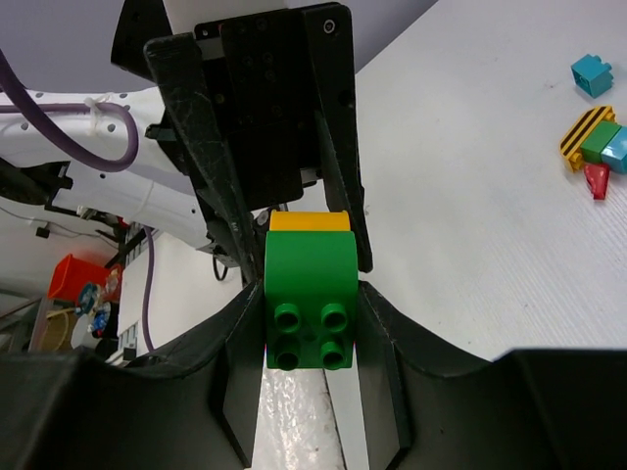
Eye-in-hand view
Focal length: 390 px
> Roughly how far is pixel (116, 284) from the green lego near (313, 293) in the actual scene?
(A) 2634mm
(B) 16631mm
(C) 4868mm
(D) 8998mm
(A) 2634mm
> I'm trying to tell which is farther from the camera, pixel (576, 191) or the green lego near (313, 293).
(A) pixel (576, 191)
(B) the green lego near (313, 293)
(A) pixel (576, 191)
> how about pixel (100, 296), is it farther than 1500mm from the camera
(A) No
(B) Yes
(B) Yes
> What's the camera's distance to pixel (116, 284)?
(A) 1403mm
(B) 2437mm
(B) 2437mm
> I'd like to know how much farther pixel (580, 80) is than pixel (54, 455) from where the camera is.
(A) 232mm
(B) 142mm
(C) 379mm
(C) 379mm
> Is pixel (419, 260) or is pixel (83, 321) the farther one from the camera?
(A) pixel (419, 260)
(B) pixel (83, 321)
(B) pixel (83, 321)
